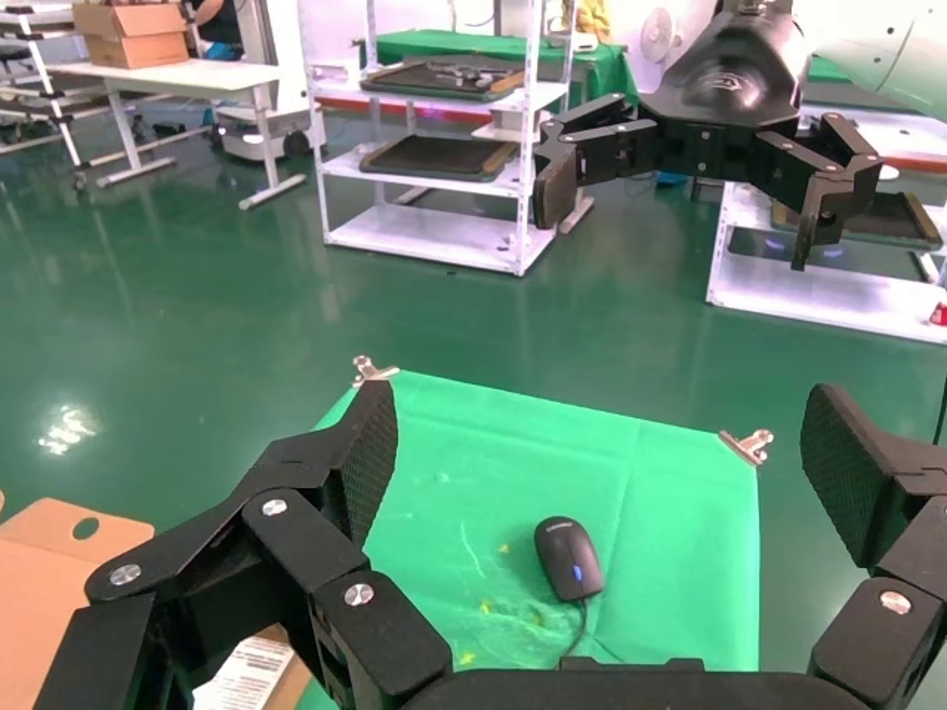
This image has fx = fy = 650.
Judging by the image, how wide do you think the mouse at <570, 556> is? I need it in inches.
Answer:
It measures about 2.2 inches.
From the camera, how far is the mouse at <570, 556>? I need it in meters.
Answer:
The camera is 0.665 meters from the mouse at <570, 556>.
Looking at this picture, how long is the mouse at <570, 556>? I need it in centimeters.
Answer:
around 9.3 centimeters
